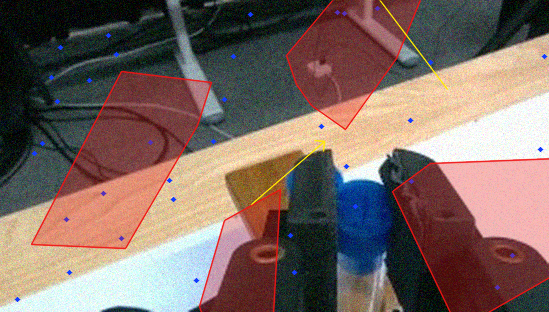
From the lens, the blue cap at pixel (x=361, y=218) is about 8.9cm away.
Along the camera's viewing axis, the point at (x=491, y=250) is 6.7cm out.
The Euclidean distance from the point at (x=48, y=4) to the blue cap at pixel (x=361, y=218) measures 204.2cm.
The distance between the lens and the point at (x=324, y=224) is 7.4cm.
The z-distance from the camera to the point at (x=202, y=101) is 143.7cm.
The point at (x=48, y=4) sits 181.4cm from the camera.
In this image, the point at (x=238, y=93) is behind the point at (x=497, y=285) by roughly 144.7cm.
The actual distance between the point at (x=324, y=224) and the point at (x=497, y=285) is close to 2.9cm.
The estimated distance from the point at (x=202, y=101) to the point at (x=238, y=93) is 13.4cm.
